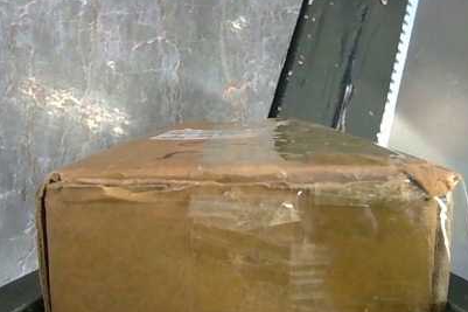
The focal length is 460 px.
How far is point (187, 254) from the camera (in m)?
0.077
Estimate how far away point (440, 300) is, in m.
0.081
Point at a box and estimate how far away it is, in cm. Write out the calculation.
Location: (244, 277)
Edges: (43, 286), (446, 286)
Span in pixels = 446 - 43 = 403 px
True span: about 7.0 cm
Distance from the camera = focal length * true span / span in pixels = 460 * 7.0 / 403 = 8.0 cm
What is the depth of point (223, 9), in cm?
34.0
